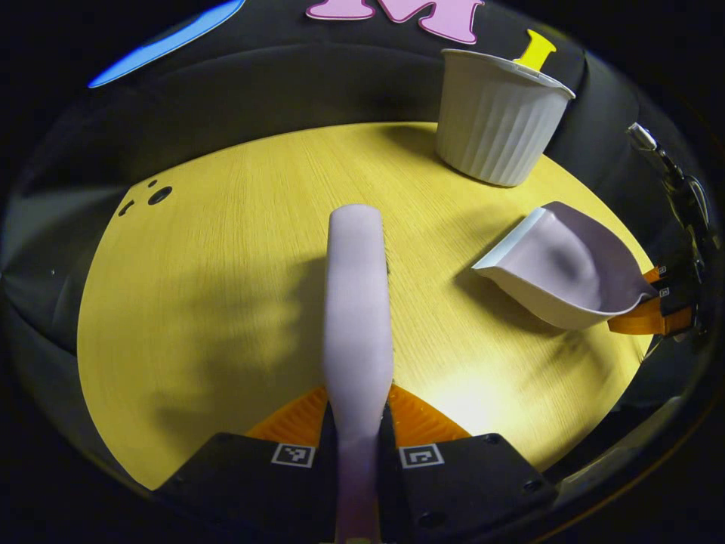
Comparing how far the small broom @ <357, 302> and the yellow round table @ <202, 302> are from the camera, the nearer is the small broom.
The straight-line distance between the point at <423, 381> and the point at <167, 202> is forty-two centimetres.
From the yellow round table @ <202, 302> to the small broom @ <357, 302> it is sixteen centimetres.
Measured point to point, the point at <503, 361> and the point at <405, 174> are twenty-eight centimetres apart.
Measured in 3D, the distance from the point at <506, 403> to the point at <424, 354> is nine centimetres.
The depth of the point at <424, 354> is seventeen centimetres.
How much farther the point at <167, 202> is than the point at <447, 360> from the camera: nine centimetres.
The camera sees the point at <503, 361> at a depth of seventeen centimetres.
